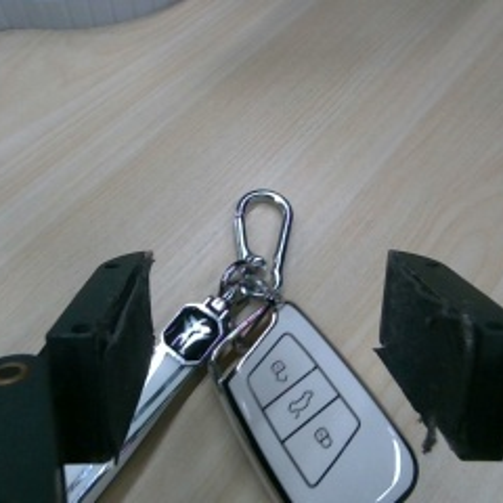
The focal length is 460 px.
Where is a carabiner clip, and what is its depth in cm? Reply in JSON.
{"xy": [260, 195], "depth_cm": 17.9}
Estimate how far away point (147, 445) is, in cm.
14.1
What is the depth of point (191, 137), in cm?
19.4
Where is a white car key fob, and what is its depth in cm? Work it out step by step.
Pixel: (319, 436)
Opposite edges: (254, 463), (362, 386)
Apparent size = √((362 - 254)² + (463 - 386)²) = 133 px
Actual size ≈ 3.8 cm
Distance = focal length × actual size / apparent size = 460 × 3.8 / 133 = 13.1 cm
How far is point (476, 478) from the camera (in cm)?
13.9
